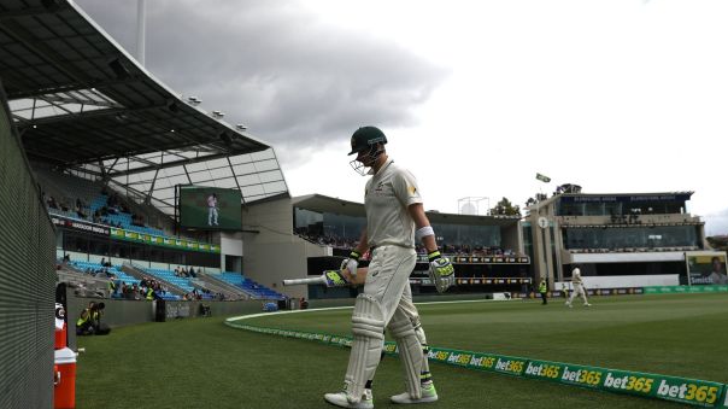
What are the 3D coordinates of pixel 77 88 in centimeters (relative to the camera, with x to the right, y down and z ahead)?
(-1493, -604, 3231)

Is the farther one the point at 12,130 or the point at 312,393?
the point at 312,393

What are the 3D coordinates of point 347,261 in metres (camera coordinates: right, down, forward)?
(-0.15, 0.54, 5.88)

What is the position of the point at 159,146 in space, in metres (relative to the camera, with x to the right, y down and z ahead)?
(-15.59, -4.41, 47.25)

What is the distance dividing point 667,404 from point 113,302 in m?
23.8

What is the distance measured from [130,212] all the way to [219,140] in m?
11.9

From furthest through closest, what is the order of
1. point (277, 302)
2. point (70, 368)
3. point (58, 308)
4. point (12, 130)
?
1. point (277, 302)
2. point (58, 308)
3. point (70, 368)
4. point (12, 130)

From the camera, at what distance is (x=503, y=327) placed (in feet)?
52.5

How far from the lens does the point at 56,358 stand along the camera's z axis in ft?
20.2

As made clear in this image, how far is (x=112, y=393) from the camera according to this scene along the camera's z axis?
6853 millimetres

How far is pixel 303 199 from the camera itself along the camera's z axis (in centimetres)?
6172

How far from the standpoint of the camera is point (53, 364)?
5872mm

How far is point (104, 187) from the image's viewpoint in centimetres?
5259

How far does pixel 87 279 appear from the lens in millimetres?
34566

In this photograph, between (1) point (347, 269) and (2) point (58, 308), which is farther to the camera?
(2) point (58, 308)

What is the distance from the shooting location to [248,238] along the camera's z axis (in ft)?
205

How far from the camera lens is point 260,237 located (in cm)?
6200

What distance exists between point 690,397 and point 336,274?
10.1 feet

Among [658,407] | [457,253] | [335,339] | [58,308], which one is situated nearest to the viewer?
[658,407]

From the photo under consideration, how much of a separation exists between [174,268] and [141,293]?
15.7 meters

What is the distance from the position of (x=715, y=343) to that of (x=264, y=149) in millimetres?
46656

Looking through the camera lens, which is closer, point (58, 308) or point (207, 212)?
point (58, 308)

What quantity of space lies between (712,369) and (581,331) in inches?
269
